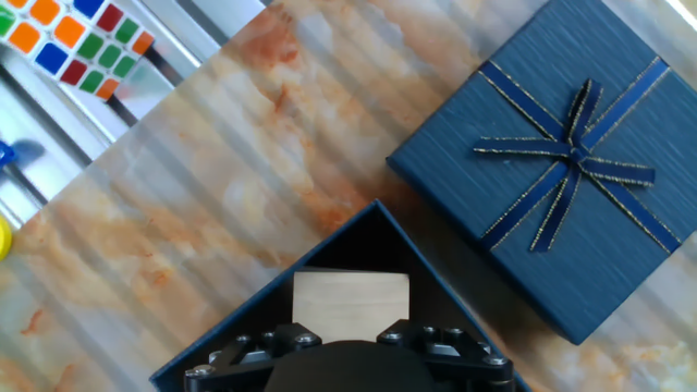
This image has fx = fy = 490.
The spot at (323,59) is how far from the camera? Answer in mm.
316 mm
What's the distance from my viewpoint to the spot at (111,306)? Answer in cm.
31.7 cm
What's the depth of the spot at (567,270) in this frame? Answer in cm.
27.6 cm
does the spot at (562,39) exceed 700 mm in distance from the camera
no
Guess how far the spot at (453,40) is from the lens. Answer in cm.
31.4 cm
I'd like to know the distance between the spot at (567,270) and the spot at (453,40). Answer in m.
0.157 m
